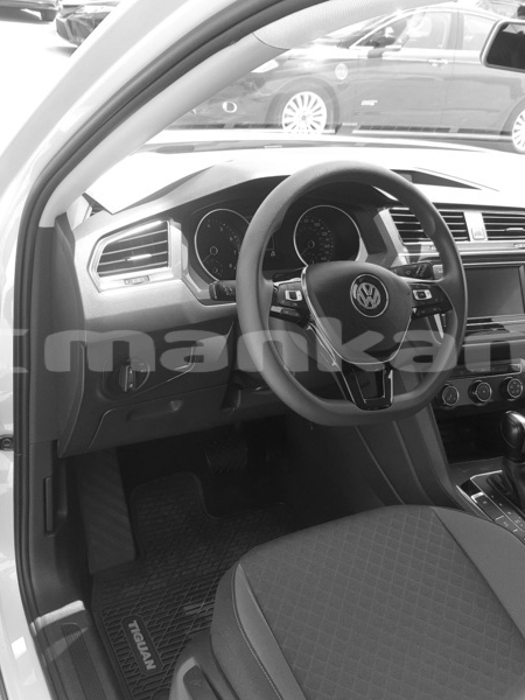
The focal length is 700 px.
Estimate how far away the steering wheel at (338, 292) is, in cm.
100.8
